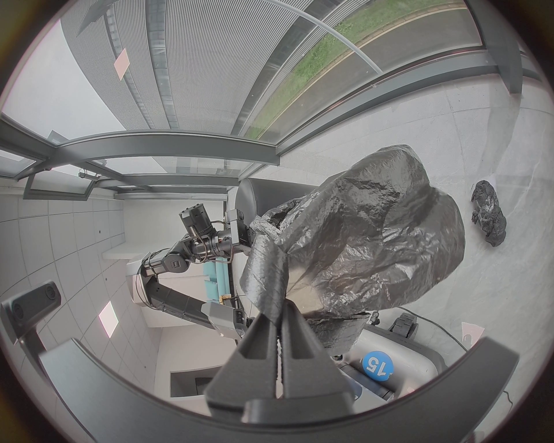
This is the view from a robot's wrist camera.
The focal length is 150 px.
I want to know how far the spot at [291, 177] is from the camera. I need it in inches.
Depth: 42.4 inches.
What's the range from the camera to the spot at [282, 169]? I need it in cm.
Around 120.6 centimetres.
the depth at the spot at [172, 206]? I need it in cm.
It's roughly 319.1 centimetres from the lens.
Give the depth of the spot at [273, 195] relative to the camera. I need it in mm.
Its depth is about 517 millimetres.
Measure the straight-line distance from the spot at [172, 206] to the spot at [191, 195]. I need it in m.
0.535 metres
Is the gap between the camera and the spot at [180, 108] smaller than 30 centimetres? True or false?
False
